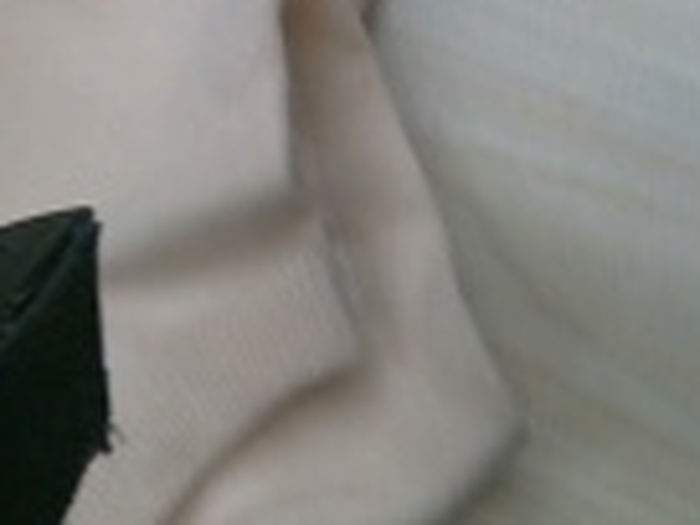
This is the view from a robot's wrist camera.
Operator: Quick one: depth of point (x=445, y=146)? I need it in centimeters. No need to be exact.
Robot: 18 centimeters
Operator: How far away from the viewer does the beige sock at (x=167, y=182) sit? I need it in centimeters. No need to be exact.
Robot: 19 centimeters
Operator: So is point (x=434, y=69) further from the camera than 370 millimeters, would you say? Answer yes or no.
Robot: no
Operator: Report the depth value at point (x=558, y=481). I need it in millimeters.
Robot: 171 millimeters
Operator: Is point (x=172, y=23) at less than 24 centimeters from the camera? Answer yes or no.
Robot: yes
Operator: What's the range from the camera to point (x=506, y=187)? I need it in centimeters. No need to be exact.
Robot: 18 centimeters
